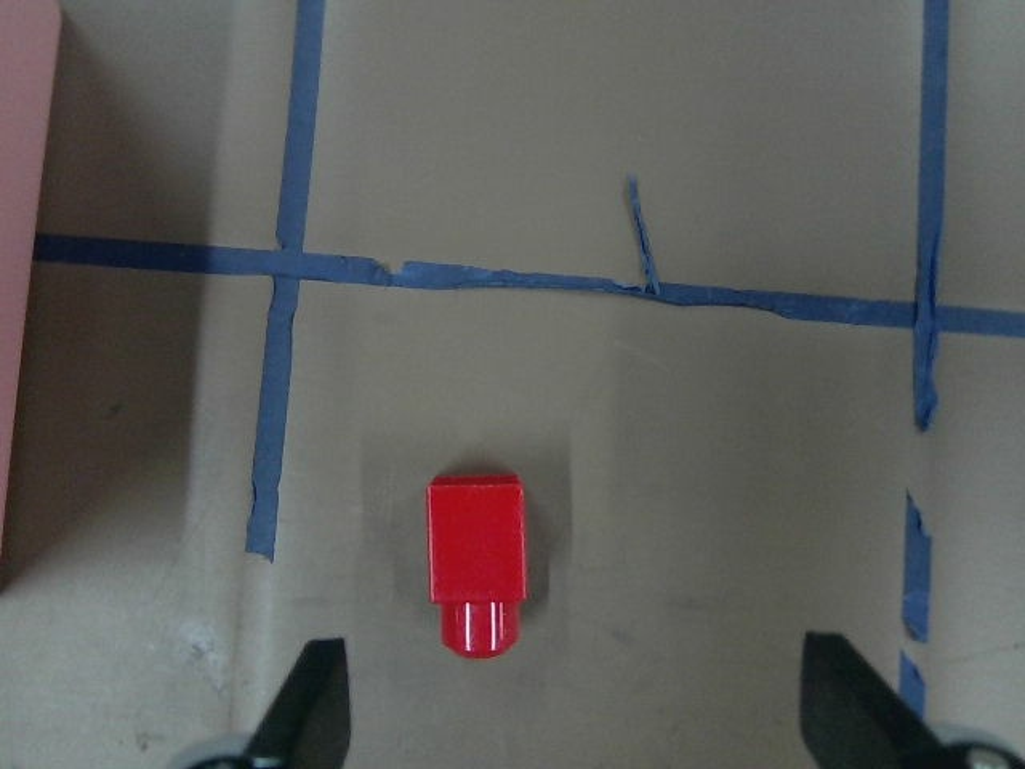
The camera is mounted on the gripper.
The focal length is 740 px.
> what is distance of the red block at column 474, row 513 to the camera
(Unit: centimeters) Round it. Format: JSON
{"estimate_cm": 24}
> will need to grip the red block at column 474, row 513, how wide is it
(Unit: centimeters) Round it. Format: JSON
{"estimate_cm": 3}
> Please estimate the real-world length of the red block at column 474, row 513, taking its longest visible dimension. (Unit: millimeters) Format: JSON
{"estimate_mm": 59}
